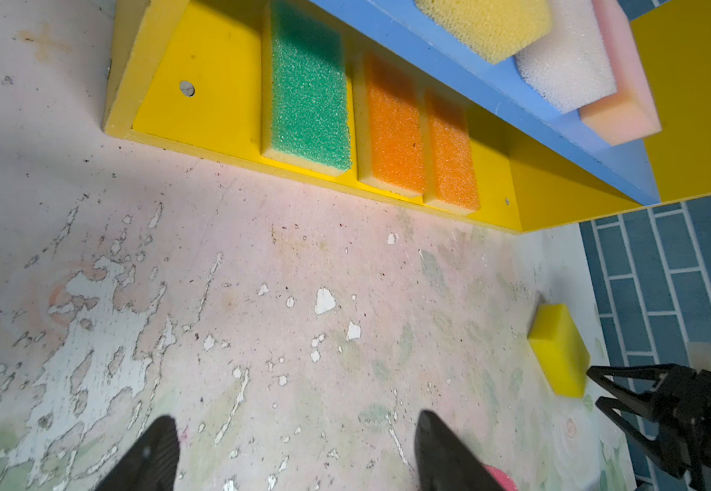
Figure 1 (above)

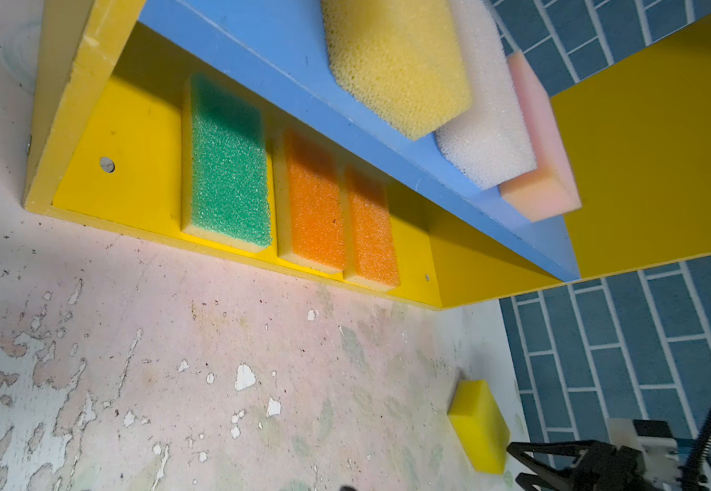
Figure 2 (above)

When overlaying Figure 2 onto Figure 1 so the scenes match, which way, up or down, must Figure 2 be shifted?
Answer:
Up.
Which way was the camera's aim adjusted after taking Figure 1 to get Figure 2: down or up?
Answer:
Up.
